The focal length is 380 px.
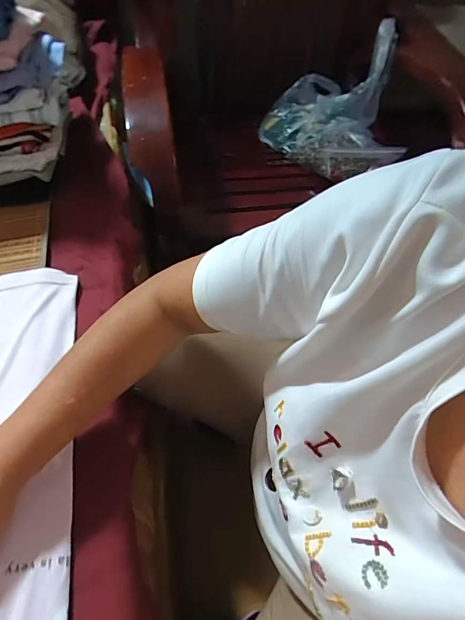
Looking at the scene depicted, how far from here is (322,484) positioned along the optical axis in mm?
290

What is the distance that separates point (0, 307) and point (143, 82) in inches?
20.27

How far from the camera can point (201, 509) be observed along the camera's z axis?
0.739 m

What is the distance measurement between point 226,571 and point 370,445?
1.971 ft

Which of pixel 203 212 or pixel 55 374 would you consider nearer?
pixel 55 374

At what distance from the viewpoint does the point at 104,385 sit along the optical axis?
36.0cm

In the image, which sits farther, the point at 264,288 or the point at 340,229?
the point at 264,288

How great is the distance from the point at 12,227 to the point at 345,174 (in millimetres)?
640

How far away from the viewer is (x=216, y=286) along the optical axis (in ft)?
1.088

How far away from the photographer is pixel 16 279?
508 mm

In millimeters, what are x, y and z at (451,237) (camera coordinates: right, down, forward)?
(117, -39, 201)

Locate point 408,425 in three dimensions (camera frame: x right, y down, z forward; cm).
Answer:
(10.7, 7.1, 22.8)

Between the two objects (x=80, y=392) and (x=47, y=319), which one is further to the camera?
(x=47, y=319)

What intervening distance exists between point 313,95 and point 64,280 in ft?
2.591

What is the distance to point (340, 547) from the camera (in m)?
0.261

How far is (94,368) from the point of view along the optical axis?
35.6 cm

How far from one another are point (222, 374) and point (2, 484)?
0.813 feet

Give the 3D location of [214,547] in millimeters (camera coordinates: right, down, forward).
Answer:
(-35, 453, 714)

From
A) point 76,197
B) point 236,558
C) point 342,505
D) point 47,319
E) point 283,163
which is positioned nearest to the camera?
point 342,505

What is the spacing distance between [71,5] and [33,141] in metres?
0.515

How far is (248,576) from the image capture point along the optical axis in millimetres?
703

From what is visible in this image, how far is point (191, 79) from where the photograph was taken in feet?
3.231

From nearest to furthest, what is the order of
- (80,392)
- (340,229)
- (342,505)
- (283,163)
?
(340,229) → (342,505) → (80,392) → (283,163)
